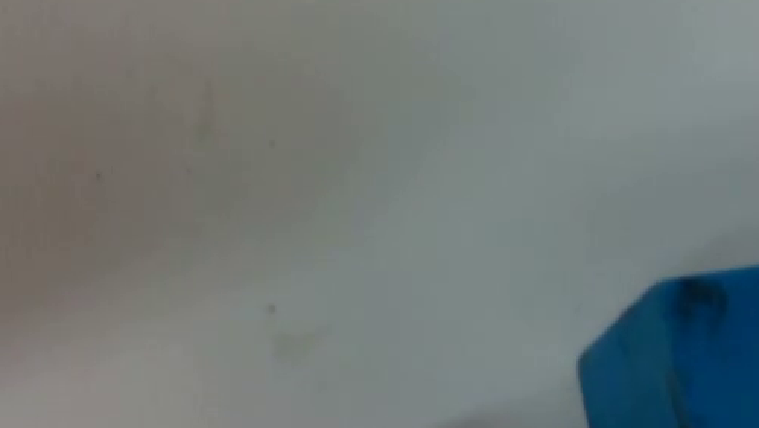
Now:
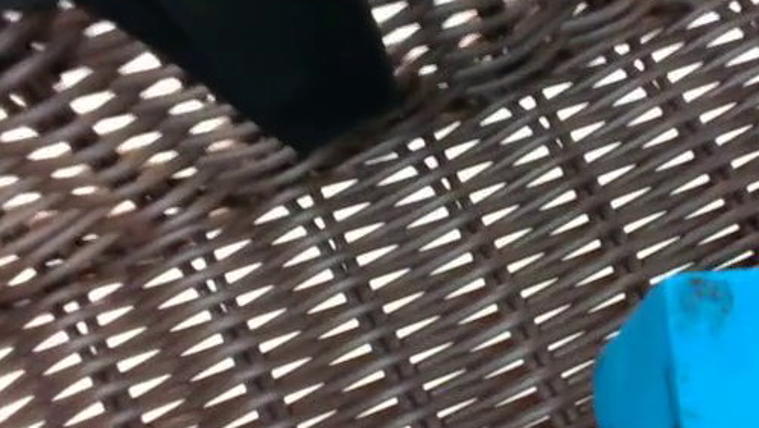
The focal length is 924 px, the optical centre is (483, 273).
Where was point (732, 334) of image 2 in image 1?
moved
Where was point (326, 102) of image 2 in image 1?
out of view
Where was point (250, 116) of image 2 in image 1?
moved
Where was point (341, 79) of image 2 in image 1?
out of view
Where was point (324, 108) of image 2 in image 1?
out of view
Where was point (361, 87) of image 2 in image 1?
out of view
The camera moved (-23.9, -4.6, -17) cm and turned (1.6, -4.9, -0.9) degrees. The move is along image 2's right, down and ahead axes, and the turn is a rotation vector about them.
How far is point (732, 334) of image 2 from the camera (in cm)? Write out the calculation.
In image 1: it moved, so can't triangulate
Depth by eye ≈ 9.8 cm
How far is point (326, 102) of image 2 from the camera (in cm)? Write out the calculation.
In image 1: out of view, so can't triangulate
Depth by eye ≈ 15.6 cm
